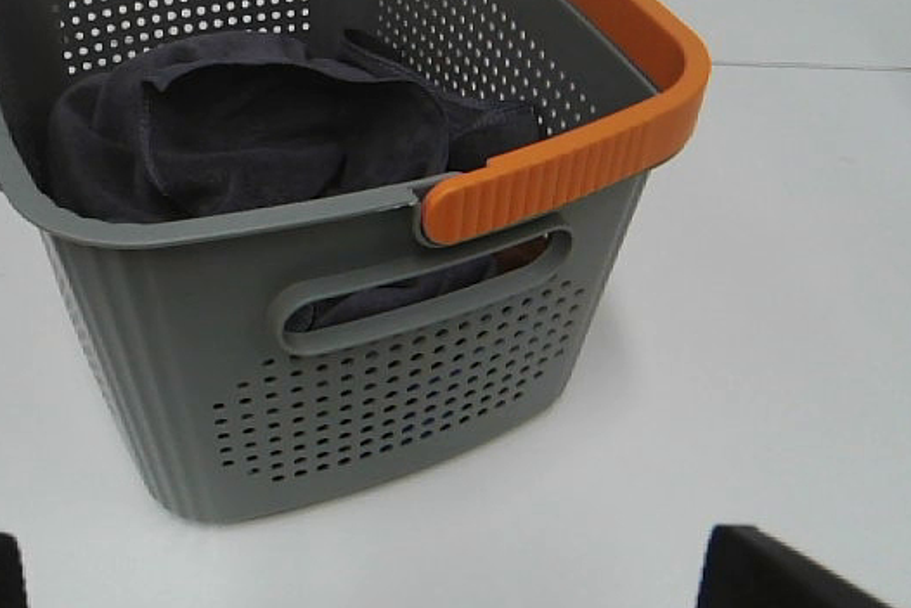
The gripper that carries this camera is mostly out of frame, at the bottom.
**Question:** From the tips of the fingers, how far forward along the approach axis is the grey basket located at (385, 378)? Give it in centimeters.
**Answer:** 22.2

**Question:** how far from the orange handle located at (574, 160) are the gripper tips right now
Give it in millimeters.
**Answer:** 207

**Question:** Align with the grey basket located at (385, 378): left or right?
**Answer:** right

